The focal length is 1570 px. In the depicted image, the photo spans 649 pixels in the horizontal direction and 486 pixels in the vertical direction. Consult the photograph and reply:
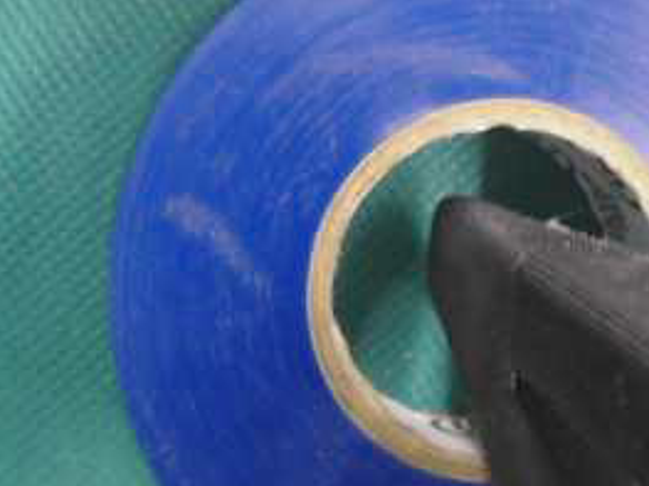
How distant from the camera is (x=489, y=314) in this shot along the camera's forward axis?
0.149 m

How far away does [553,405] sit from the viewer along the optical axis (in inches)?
5.37

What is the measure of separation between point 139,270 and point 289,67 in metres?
0.025

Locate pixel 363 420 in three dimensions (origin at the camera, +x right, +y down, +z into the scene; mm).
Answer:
(4, 18, 158)

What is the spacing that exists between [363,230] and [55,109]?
0.036 m

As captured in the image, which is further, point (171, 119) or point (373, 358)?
point (373, 358)

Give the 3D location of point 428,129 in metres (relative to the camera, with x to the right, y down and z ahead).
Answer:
(0.010, -0.011, 0.156)

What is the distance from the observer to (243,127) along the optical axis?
15.3cm

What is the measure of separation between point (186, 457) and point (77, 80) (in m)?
0.043

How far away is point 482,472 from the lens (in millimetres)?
159

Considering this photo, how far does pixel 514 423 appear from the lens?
0.484ft

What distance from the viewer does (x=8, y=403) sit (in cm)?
17.1

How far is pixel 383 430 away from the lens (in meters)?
0.158

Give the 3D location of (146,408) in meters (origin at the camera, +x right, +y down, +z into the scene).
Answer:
(-0.017, 0.016, 0.154)

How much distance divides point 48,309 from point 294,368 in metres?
0.031

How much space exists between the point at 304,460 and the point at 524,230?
0.031m

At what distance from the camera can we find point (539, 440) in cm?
14.5

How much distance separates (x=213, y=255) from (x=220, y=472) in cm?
2.2

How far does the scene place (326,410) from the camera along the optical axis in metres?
0.157
